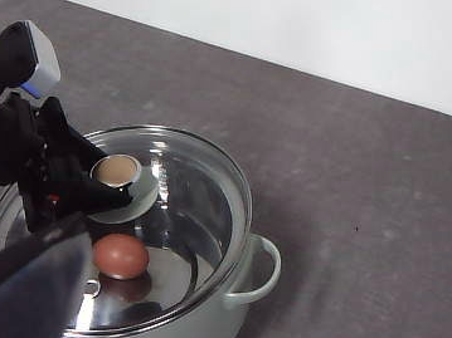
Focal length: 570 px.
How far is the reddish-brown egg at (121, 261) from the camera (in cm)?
54.5
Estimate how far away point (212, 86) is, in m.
0.920
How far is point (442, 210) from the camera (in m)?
0.746
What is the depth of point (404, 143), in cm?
84.0
